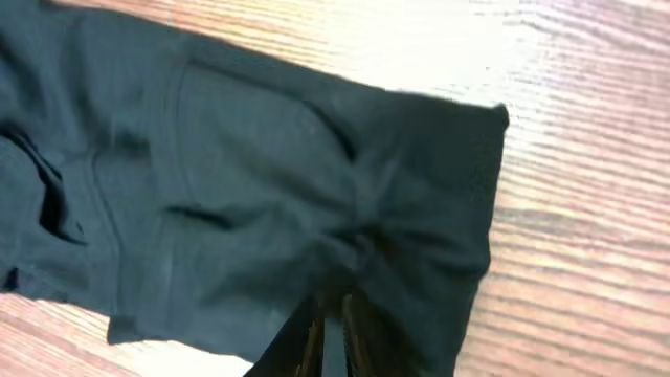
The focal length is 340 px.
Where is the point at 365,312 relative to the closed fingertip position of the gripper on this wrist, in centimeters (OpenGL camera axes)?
(0.8, 0.6, 1.7)

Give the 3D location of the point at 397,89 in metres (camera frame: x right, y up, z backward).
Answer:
(0.034, 0.051, -0.179)

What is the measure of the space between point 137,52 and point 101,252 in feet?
0.406

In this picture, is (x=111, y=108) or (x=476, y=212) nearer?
(x=476, y=212)

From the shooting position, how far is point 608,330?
168mm

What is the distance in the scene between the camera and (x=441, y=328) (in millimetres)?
180

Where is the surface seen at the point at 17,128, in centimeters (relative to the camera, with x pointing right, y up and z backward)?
(-20.3, 3.8, -21.7)

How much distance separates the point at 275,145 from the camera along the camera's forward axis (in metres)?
0.185

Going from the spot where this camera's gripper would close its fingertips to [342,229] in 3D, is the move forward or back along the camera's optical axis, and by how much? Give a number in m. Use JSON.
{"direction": "forward", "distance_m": 0.089}

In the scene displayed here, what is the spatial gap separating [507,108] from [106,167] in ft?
0.732

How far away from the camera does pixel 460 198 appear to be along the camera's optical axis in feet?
0.569

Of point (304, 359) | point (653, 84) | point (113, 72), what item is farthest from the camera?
point (113, 72)

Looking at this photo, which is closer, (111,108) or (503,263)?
(503,263)

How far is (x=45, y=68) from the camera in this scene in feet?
0.683

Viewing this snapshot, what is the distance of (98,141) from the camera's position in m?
0.205

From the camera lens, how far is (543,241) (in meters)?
0.171

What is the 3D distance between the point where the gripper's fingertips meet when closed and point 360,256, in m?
0.090

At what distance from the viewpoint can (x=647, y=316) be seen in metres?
0.164

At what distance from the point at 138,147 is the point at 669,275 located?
0.939ft

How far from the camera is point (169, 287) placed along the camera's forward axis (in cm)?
19.9

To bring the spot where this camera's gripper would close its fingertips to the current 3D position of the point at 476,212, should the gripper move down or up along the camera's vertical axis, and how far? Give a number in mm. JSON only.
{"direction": "up", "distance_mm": 22}

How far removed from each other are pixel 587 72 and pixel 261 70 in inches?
6.42

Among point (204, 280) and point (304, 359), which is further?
point (204, 280)

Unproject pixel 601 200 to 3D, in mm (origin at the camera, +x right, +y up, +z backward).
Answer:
(130, -6, -162)

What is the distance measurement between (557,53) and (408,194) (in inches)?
3.78

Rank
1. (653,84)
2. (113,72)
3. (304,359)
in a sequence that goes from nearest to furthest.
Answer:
1. (304,359)
2. (653,84)
3. (113,72)

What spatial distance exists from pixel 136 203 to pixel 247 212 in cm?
7.0
